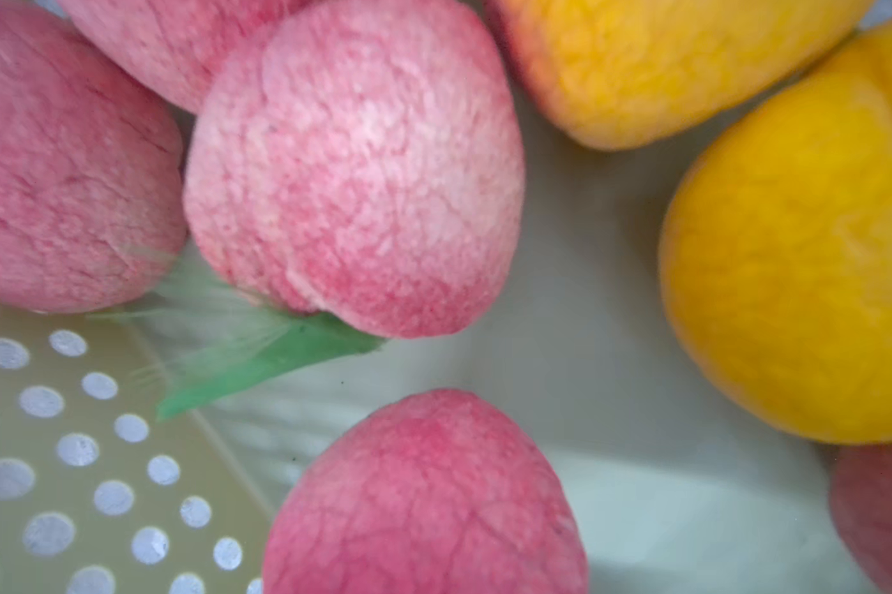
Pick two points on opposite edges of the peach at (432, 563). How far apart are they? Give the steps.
Physical span ≈ 5.2 cm
Opposite edges: (264, 563), (587, 563)
Span in the image = 587 − 264 = 323 px
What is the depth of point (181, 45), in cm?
8.6
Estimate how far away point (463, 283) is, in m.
0.08
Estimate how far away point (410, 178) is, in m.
0.07
